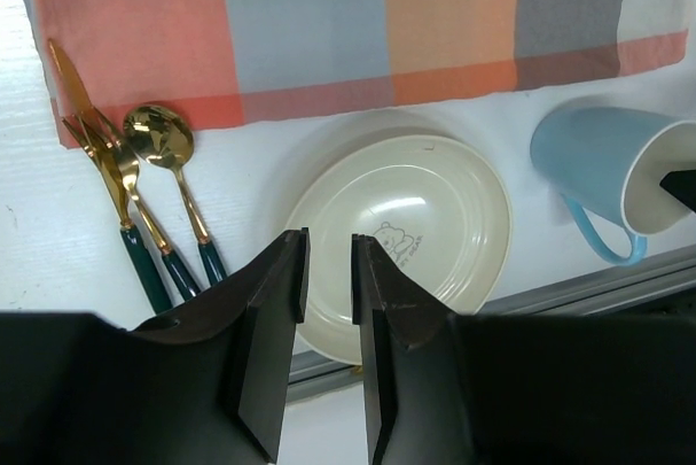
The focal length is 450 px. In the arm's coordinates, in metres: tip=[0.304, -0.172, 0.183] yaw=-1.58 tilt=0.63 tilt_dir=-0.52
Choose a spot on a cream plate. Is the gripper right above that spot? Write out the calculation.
Cream plate: at (422, 194)
Spot straight below the gripper: (252, 136)
Offset right in the image ≈ 0.131 m
Offset up in the image ≈ -0.055 m
Image right, in the arm's axes = (cos(yaw), sin(yaw)) = (cos(-1.58), sin(-1.58)) = (-0.009, -1.000)
Image up, in the arm's axes = (-sin(yaw), cos(yaw)) = (1.000, -0.009)
Move = offset right · image right + offset up · image up = 0.131 · (-0.009, -1.000) + (-0.055) · (1.000, -0.009) = (-0.056, -0.131) m
Target = tip + move = (0.304, -0.172) + (-0.056, -0.131) = (0.248, -0.303) m
Distance to move = √((-0.056)² + (-0.131)²) = 0.142 m
Lined up (within 0.02 m)? 0.142 ≥ 0.02, so no
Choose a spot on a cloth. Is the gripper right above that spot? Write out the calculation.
Cloth: at (236, 20)
Spot straight below the gripper: (252, 136)
Offset right in the image ≈ -0.006 m
Offset up in the image ≈ 0.074 m
Image right, in the arm's axes = (cos(yaw), sin(yaw)) = (cos(-1.58), sin(-1.58)) = (-0.009, -1.000)
Image up, in the arm's axes = (-sin(yaw), cos(yaw)) = (1.000, -0.009)
Move = offset right · image right + offset up · image up = -0.006 · (-0.009, -1.000) + 0.074 · (1.000, -0.009) = (0.074, 0.005) m
Target = tip + move = (0.304, -0.172) + (0.074, 0.005) = (0.378, -0.167) m
Distance to move = √(0.074² + 0.005²) = 0.074 m
Lined up (within 0.02 m)? 0.074 ≥ 0.02, so no
